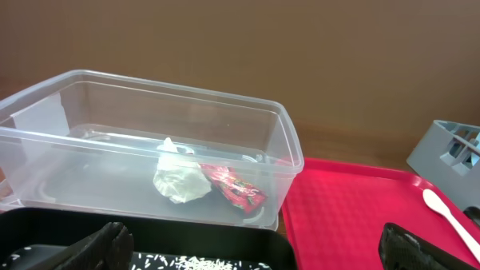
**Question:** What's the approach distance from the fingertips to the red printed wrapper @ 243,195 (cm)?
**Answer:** 15.7 centimeters or so.

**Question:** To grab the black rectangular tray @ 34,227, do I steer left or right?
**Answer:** left

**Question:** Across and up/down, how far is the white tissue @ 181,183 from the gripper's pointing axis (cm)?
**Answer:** Shift 7.7 centimeters left and 8.1 centimeters down.

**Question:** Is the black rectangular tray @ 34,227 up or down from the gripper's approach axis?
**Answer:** It's down.

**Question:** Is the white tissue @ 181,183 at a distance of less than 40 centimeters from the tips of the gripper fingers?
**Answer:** Yep

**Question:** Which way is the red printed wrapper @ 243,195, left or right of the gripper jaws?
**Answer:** Left, as far as I can tell.

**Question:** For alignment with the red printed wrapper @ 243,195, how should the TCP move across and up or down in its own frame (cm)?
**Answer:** It's 1.3 centimeters left and 10.0 centimeters down.

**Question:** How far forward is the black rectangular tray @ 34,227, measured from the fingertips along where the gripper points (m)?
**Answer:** Around 0.110 meters forward.

